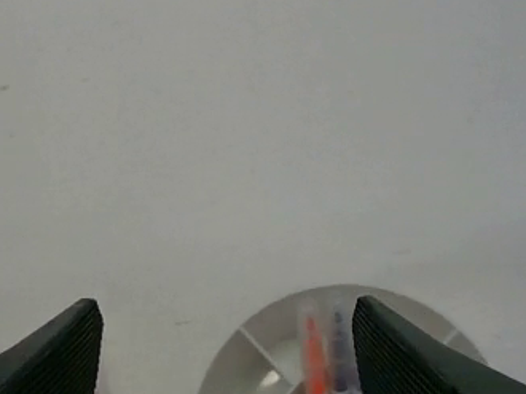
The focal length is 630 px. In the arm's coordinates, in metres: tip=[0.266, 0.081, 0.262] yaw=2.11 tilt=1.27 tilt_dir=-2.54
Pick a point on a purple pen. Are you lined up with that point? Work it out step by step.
Purple pen: at (346, 391)
Going straight down, the gripper lands at: (292, 379)
Gap right in the image: about 0.023 m
Gap up in the image: about -0.006 m
Image right, in the arm's axes = (cos(yaw), sin(yaw)) = (cos(2.11), sin(2.11)) = (-0.513, 0.858)
Image up, in the arm's axes = (-sin(yaw), cos(yaw)) = (-0.858, -0.513)
Move = gap right * image right + gap up * image up = 0.023 * (-0.513, 0.858) + (-0.006) * (-0.858, -0.513) = (-0.007, 0.023) m
Goal = tip + move = (0.266, 0.081) + (-0.007, 0.023) = (0.259, 0.104) m
Distance to move = sqrt((-0.007)^2 + 0.023^2) = 0.024 m
Lined up (within 0.02 m)? 0.024 >= 0.02, so no
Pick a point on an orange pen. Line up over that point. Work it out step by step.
Orange pen: at (314, 388)
Going straight down, the gripper lands at: (292, 379)
Gap right in the image: about 0.010 m
Gap up in the image: about -0.005 m
Image right, in the arm's axes = (cos(yaw), sin(yaw)) = (cos(2.11), sin(2.11)) = (-0.513, 0.858)
Image up, in the arm's axes = (-sin(yaw), cos(yaw)) = (-0.858, -0.513)
Move = gap right * image right + gap up * image up = 0.010 * (-0.513, 0.858) + (-0.005) * (-0.858, -0.513) = (-0.001, 0.011) m
Goal = tip + move = (0.266, 0.081) + (-0.001, 0.011) = (0.265, 0.092) m
Distance to move = sqrt((-0.001)^2 + 0.011^2) = 0.011 m
Lined up already (within 0.02 m)? 0.011 < 0.02, so yes
